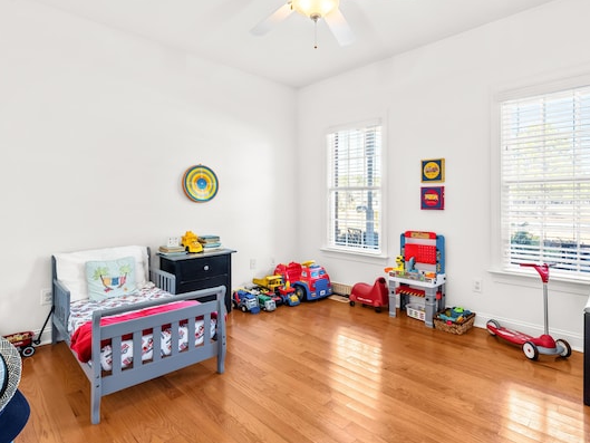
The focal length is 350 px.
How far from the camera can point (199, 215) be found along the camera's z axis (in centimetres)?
417

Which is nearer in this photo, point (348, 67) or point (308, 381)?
point (308, 381)

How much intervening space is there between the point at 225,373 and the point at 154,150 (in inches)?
94.8

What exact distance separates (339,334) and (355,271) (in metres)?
1.33

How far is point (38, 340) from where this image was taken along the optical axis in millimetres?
3128

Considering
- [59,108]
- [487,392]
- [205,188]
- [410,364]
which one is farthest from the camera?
[205,188]

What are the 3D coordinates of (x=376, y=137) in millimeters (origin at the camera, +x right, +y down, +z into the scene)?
(1008, -1031, 4273)

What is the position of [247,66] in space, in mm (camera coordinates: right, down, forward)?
(-582, -1906, 4323)

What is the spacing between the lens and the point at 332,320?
3719 millimetres

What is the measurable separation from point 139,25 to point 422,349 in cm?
392

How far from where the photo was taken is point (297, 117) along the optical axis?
5.17 metres

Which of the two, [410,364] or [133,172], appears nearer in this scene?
[410,364]

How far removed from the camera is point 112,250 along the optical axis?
11.1 feet

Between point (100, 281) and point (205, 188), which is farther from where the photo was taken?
point (205, 188)

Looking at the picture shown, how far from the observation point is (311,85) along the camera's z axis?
4.94m

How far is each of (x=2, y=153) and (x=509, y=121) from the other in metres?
4.38

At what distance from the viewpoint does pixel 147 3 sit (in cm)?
303

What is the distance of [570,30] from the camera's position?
277cm

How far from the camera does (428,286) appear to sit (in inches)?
134

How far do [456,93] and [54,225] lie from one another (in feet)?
13.1

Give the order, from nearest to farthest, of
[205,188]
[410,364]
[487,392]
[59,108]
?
1. [487,392]
2. [410,364]
3. [59,108]
4. [205,188]

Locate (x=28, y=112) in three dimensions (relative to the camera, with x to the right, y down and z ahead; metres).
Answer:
(-2.23, -0.92, 3.05)

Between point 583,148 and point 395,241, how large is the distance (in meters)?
1.96
